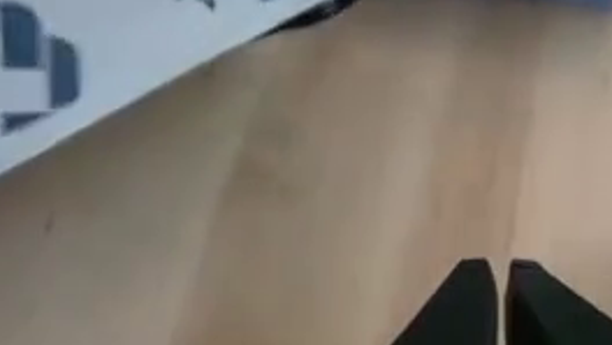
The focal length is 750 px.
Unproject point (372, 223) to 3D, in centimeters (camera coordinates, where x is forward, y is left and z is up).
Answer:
(20.7, -1.9, -1.4)

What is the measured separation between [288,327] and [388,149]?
0.196 feet

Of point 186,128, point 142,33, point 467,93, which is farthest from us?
point 467,93

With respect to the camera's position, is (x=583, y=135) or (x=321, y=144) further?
(x=583, y=135)

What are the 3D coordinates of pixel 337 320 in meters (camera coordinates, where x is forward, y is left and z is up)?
(0.194, -0.009, -0.038)

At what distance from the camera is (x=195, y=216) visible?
18.1 centimetres

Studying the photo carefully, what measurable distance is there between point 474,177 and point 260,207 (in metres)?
0.076

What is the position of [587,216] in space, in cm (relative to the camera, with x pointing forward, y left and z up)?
(25.6, -10.0, -1.6)

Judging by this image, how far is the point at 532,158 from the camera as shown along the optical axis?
24.8 cm

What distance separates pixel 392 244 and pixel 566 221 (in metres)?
0.077

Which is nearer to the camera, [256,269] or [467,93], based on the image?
[256,269]

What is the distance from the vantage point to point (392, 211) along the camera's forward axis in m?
0.212

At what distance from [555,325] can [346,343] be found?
0.119 metres

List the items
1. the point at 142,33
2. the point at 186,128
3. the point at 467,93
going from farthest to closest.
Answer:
the point at 467,93, the point at 186,128, the point at 142,33

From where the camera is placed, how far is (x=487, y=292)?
9.3 centimetres

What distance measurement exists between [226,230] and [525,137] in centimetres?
11.6

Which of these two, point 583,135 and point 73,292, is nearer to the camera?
point 73,292

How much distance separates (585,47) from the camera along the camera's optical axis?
0.279 m

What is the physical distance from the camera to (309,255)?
0.195 m

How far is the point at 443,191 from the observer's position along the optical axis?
0.224m

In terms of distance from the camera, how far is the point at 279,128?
0.198 metres

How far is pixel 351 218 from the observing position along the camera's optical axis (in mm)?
203
